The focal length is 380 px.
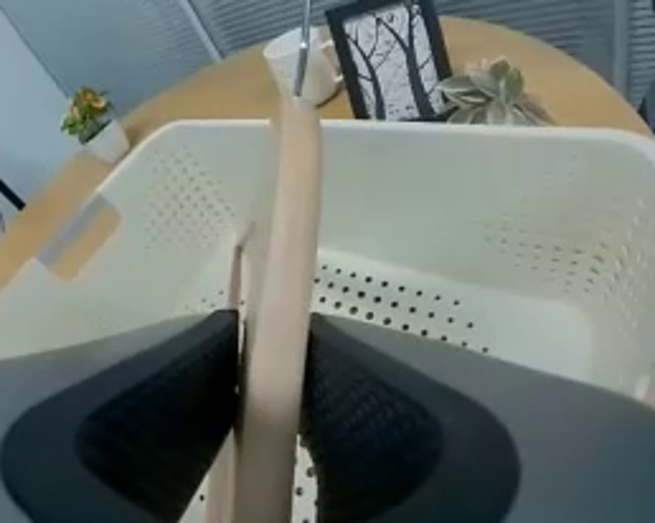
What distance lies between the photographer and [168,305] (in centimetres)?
35.2

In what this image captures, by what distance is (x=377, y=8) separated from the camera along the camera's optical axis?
0.321 meters

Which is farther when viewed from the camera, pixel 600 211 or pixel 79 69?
pixel 79 69

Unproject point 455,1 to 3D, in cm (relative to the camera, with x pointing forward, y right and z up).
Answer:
(69.2, 29.9, 53.9)

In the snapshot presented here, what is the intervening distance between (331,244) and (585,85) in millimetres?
307

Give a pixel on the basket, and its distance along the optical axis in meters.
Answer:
[488, 145], 0.173 meters

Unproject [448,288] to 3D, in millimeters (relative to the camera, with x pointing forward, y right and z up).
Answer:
(284, 86, -21)

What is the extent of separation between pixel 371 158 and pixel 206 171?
17.0 centimetres

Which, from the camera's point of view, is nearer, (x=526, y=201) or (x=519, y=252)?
(x=526, y=201)

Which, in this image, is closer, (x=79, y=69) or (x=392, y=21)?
(x=392, y=21)

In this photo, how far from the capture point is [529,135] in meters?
0.157

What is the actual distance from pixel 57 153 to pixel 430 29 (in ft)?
6.259

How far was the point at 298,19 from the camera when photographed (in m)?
0.839

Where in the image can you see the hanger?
(288, 255)

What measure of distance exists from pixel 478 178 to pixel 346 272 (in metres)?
0.150

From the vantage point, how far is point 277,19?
2.804 feet

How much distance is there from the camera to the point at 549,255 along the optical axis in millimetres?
215

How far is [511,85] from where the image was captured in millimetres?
287

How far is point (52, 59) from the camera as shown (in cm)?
128.9
